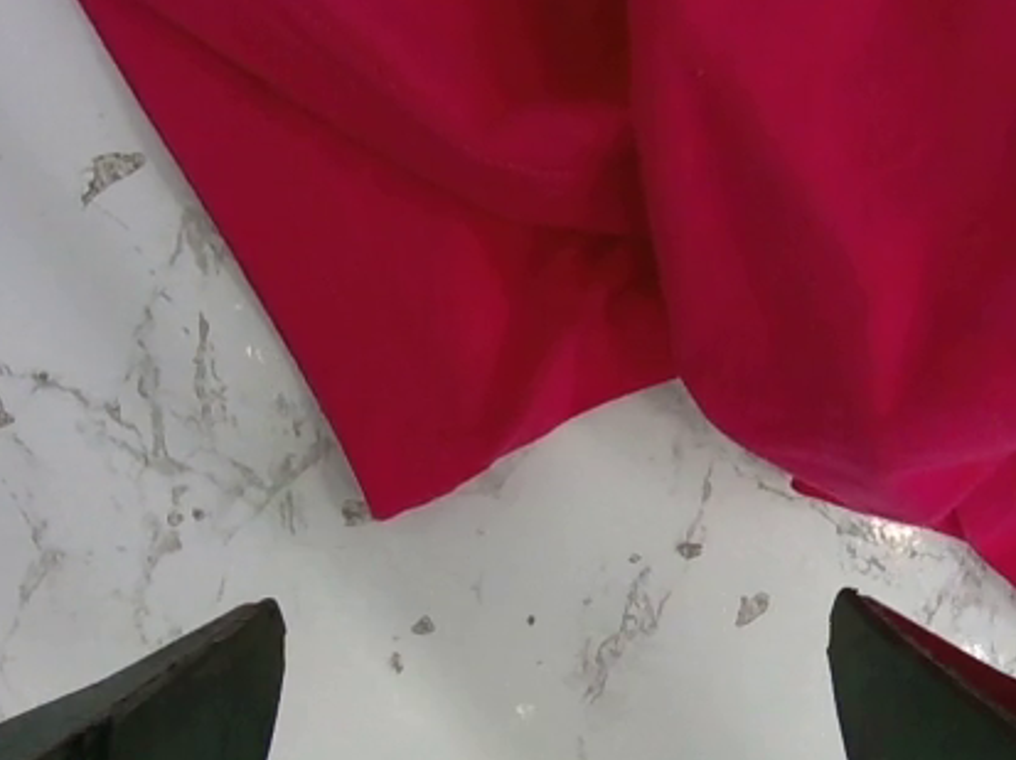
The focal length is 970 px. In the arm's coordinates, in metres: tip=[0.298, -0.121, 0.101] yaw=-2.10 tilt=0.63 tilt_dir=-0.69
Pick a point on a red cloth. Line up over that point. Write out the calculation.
Red cloth: pixel (972, 178)
Spot straight below the gripper: (511, 482)
Error right in the picture ≈ 0.076 m
Error up in the picture ≈ 0.068 m
Picture right, in the arm's axes = (cos(yaw), sin(yaw)) = (cos(-2.10), sin(-2.10)) = (-0.505, -0.863)
Picture up, in the arm's axes = (-sin(yaw), cos(yaw)) = (0.863, -0.505)
Move = error right × picture right + error up × picture up = 0.076 × (-0.505, -0.863) + 0.068 × (0.863, -0.505) = (0.020, -0.100) m
Goal = tip + move = (0.298, -0.121) + (0.020, -0.100) = (0.318, -0.221) m
Length of the move = √(0.020² + (-0.100)²) = 0.102 m
Lined up before the move (within 0.02 m)? 0.102 ≥ 0.02, so no
